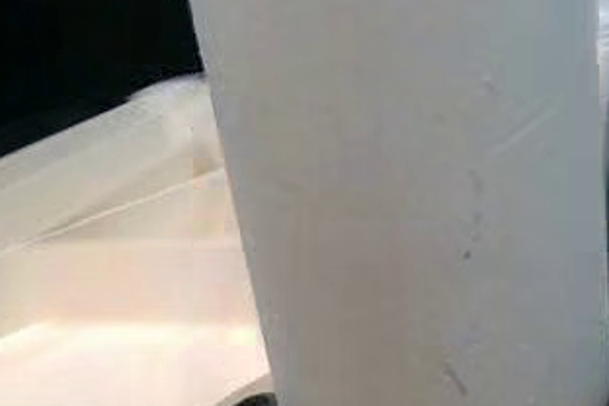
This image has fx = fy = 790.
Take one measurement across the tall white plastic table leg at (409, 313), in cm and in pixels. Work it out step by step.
True span ~ 3.4 cm
Edges: (262, 328), (608, 294)
Apparent span = sqrt((608 - 262)**2 + (328 - 294)**2) = 348 px
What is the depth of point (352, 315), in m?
0.070
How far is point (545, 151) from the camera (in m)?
0.068
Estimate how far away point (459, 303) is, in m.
0.069
